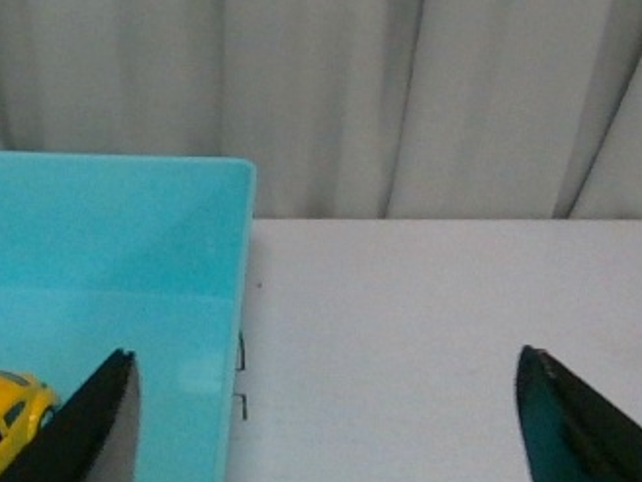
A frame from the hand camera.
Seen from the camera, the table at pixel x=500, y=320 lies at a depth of 52.7 cm.
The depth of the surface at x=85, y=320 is 48.5 cm.
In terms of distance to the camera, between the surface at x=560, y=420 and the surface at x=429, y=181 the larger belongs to the surface at x=429, y=181.
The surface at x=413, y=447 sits 43.3 cm from the camera.
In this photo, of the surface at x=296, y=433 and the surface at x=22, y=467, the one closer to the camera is the surface at x=22, y=467.
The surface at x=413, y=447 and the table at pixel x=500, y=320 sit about 12.9 cm from each other.
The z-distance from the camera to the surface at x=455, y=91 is 54.6 cm.
